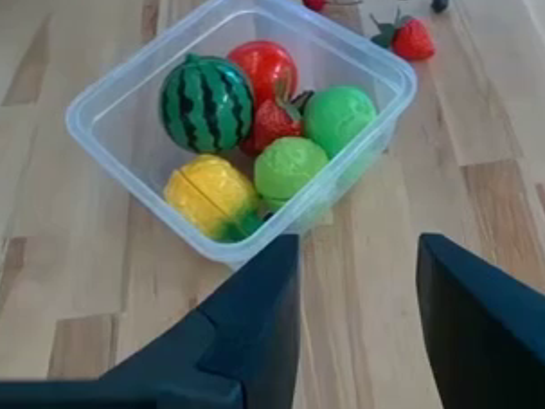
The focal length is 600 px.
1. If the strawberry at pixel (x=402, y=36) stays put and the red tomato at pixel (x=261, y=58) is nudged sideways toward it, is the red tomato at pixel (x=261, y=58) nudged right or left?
right
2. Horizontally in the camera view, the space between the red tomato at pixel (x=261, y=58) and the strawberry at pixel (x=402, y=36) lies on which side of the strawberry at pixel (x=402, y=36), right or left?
left
